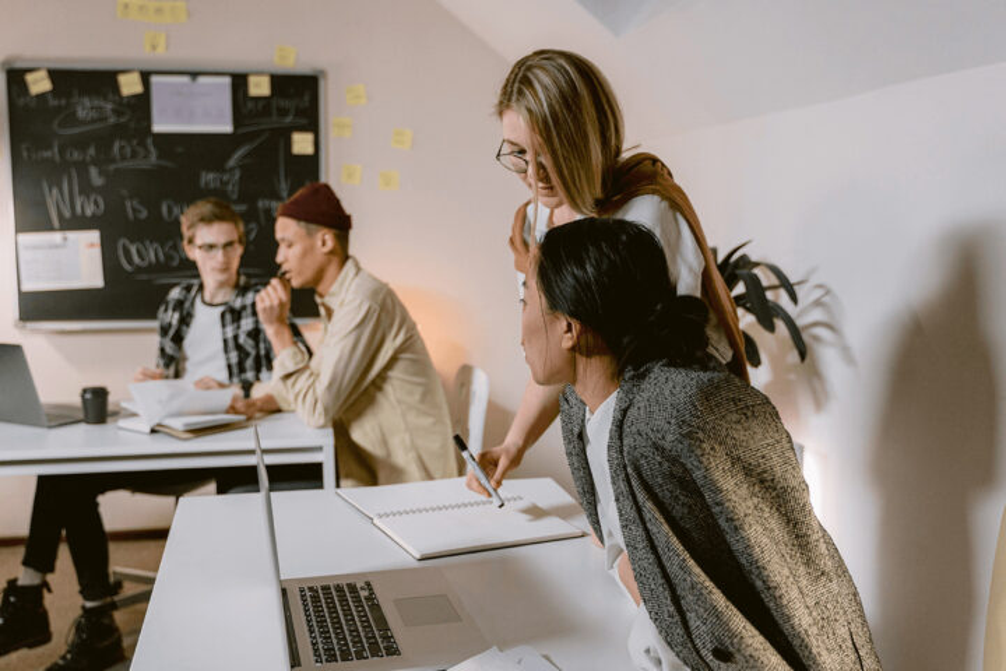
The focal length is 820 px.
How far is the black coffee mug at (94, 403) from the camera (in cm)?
225.4
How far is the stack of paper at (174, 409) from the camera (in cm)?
219.3
